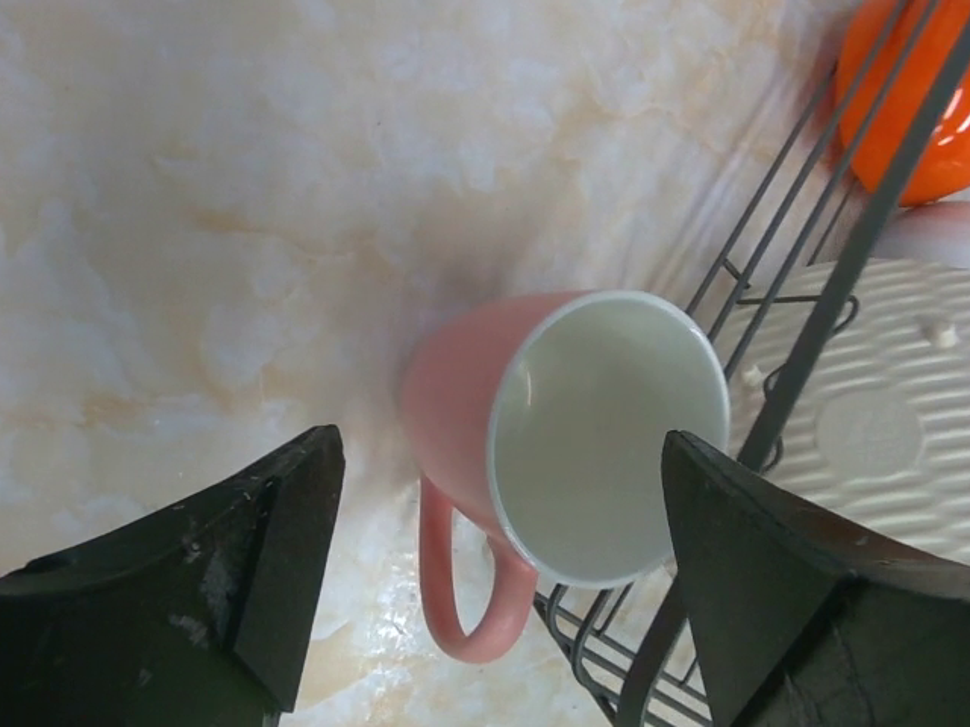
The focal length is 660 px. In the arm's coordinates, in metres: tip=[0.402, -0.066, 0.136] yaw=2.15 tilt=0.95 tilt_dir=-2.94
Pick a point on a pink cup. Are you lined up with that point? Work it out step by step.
Pink cup: pixel (556, 439)
Where the gripper would land if lowered straight down: (474, 442)
Offset right in the image: about 0.066 m
Offset up in the image: about -0.009 m
Image right, in the arm's axes = (cos(yaw), sin(yaw)) = (cos(2.15), sin(2.15)) = (-0.547, 0.837)
Image up, in the arm's axes = (-sin(yaw), cos(yaw)) = (-0.837, -0.547)
Move = offset right * image right + offset up * image up = 0.066 * (-0.547, 0.837) + (-0.009) * (-0.837, -0.547) = (-0.029, 0.060) m
Goal = tip + move = (0.402, -0.066) + (-0.029, 0.060) = (0.373, -0.006) m
Distance to move = sqrt((-0.029)^2 + 0.060^2) = 0.067 m
Lined up (within 0.02 m)? 0.067 >= 0.02, so no
